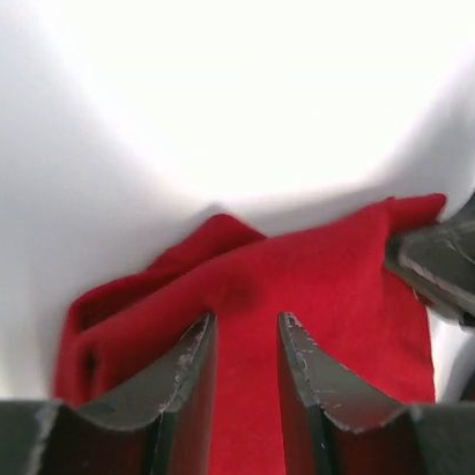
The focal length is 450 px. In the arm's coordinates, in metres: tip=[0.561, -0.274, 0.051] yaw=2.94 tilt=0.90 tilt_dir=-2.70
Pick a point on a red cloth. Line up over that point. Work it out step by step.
Red cloth: at (321, 274)
Spot straight below the gripper: (218, 307)
Offset right in the picture: about 0.056 m
Offset up in the picture: about -0.004 m
Picture right, in the arm's axes = (cos(yaw), sin(yaw)) = (cos(2.94), sin(2.94)) = (-0.980, 0.200)
Picture up, in the arm's axes = (-sin(yaw), cos(yaw)) = (-0.200, -0.980)
Move = offset right * picture right + offset up * picture up = 0.056 * (-0.980, 0.200) + (-0.004) * (-0.200, -0.980) = (-0.054, 0.015) m
New position = tip + move = (0.561, -0.274) + (-0.054, 0.015) = (0.507, -0.259) m
Distance to move = sqrt((-0.054)^2 + 0.015^2) = 0.056 m
Lined up before moving (within 0.02 m)? 0.056 >= 0.02, so no
